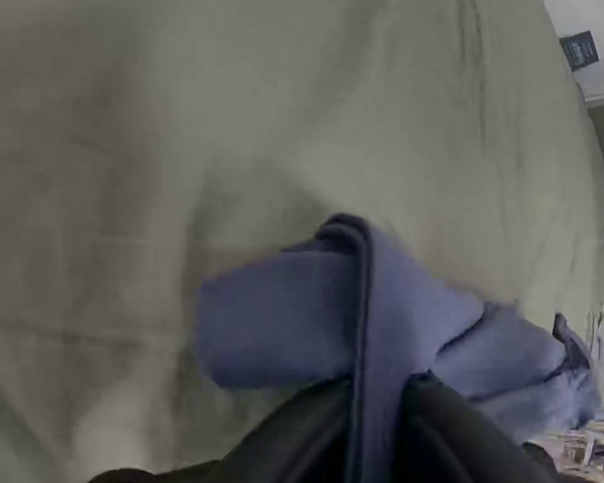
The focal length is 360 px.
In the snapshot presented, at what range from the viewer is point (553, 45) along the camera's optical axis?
0.694 m

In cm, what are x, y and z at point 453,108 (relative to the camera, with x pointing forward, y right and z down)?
(22.8, 10.7, -9.6)

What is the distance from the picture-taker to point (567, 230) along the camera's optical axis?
476mm

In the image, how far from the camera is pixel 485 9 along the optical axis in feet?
0.985

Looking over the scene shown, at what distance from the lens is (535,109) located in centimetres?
40.4

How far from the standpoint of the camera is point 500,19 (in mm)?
337

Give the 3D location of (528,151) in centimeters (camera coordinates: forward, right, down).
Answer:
(35.2, 26.4, -10.5)

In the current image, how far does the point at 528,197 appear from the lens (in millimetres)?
334

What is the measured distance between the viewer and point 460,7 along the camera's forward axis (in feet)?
0.836

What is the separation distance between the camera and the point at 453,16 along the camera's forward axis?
244 millimetres

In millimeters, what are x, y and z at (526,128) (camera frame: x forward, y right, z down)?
(359, 269, -137)

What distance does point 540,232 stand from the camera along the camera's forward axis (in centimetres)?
36.0
